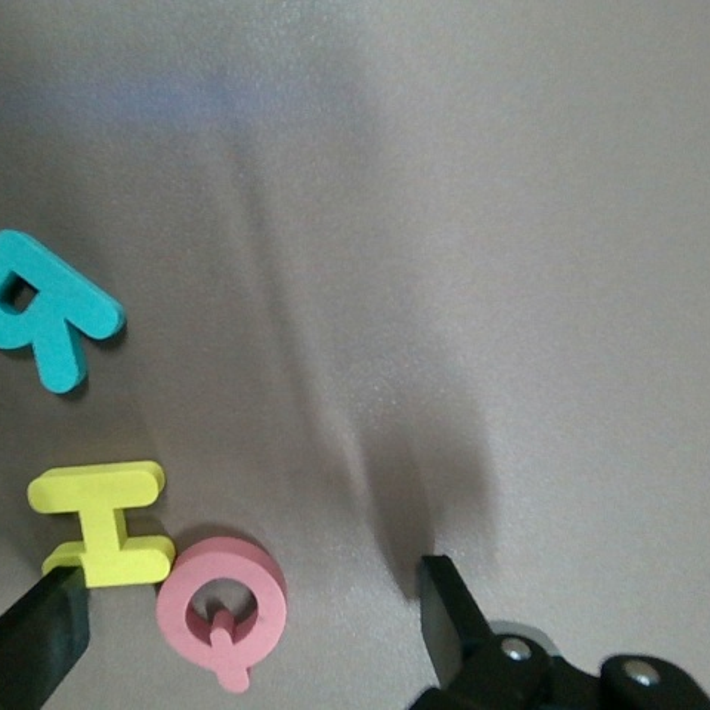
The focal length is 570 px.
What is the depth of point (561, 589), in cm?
15.2
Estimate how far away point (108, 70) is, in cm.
13.2
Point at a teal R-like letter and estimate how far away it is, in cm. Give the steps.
Location: (70, 306)
Edge pixels: (8, 347), (69, 266)
Apparent size = sqrt((69 - 8)**2 + (347 - 266)**2) = 101 px
True size ~ 2.4 cm
Depth = focal length * true size / apparent size = 570 * 2.4 / 101 = 13.5 cm
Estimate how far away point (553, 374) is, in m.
0.144
